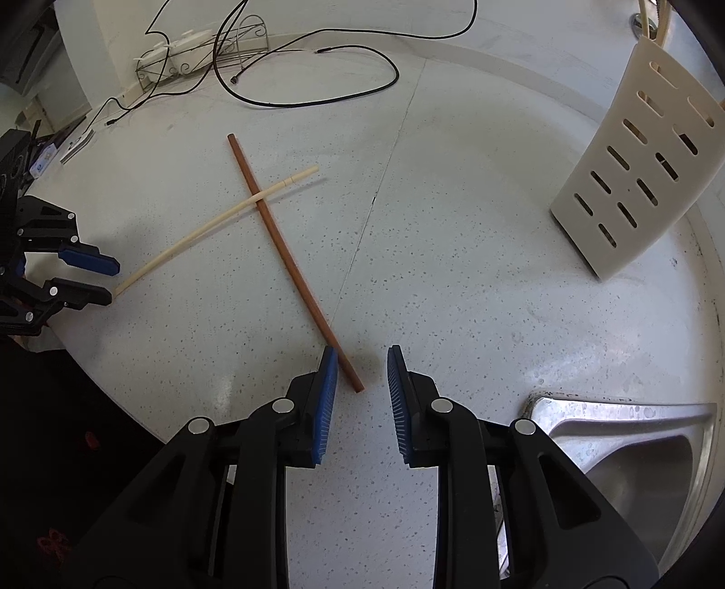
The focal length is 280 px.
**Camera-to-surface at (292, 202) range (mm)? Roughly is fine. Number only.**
183

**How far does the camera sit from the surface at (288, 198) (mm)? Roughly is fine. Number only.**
185

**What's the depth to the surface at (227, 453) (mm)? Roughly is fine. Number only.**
63

